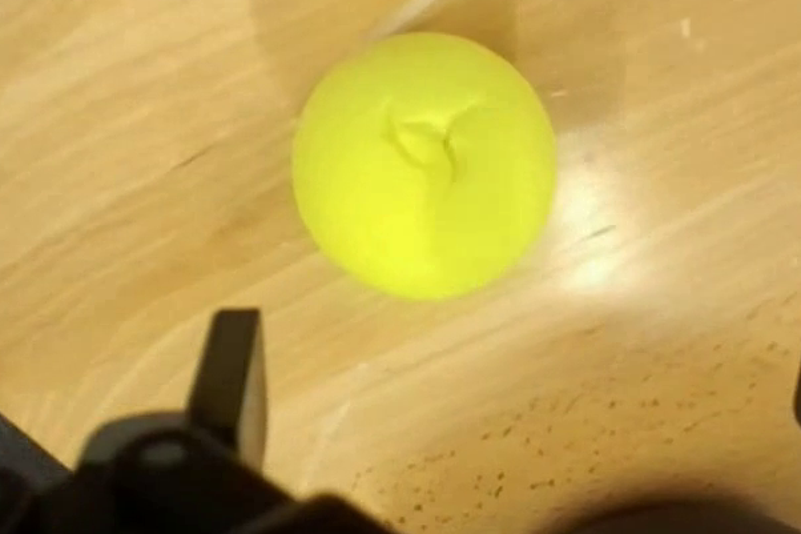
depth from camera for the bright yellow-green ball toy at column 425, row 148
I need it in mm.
196
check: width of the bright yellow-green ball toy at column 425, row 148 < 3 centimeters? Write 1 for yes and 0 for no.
0
